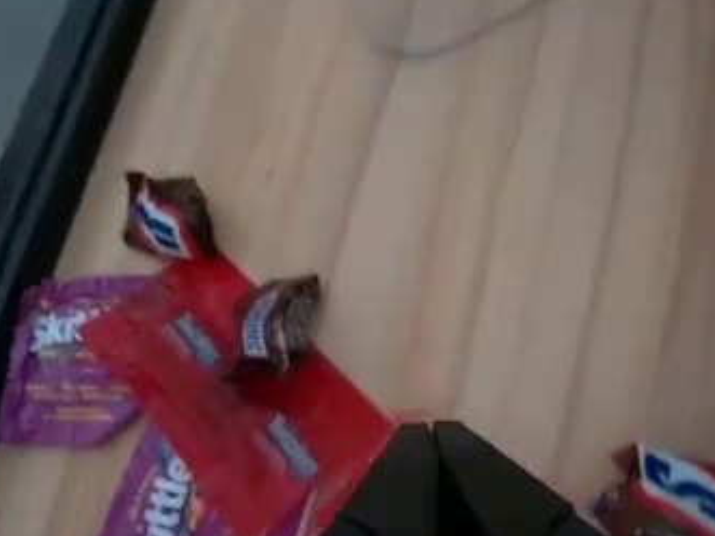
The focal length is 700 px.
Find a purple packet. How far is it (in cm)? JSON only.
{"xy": [65, 407], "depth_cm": 27.5}
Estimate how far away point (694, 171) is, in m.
0.23
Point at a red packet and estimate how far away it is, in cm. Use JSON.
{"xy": [273, 435], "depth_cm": 24.7}
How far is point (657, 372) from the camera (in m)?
0.22
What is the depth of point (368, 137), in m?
0.28
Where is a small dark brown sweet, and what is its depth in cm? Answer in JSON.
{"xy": [167, 230], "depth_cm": 27.6}
